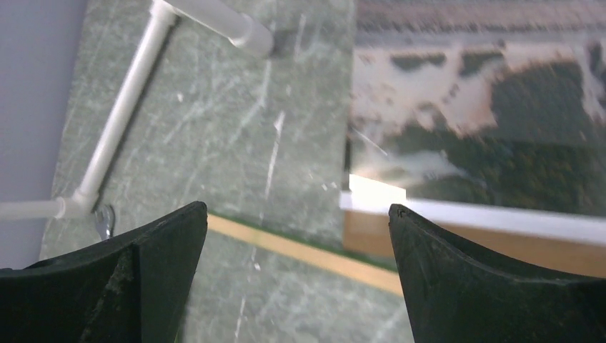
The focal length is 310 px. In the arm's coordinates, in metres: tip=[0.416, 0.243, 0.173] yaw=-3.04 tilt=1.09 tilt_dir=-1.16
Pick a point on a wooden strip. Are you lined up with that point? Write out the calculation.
Wooden strip: pixel (379, 278)
Where the gripper would land, going straight down: (388, 210)
Error right in the picture ≈ -0.006 m
Error up in the picture ≈ -0.058 m
Picture right, in the arm's axes = (cos(yaw), sin(yaw)) = (cos(-3.04), sin(-3.04)) = (-0.995, -0.101)
Picture up, in the arm's axes = (-sin(yaw), cos(yaw)) = (0.101, -0.995)
Move = error right * picture right + error up * picture up = -0.006 * (-0.995, -0.101) + (-0.058) * (0.101, -0.995) = (0.000, 0.058) m
New position = tip + move = (0.416, 0.243) + (0.000, 0.058) = (0.416, 0.301) m
Distance to move = sqrt(0.000^2 + 0.058^2) = 0.058 m
Lined up (within 0.02 m)? 0.058 >= 0.02, so no
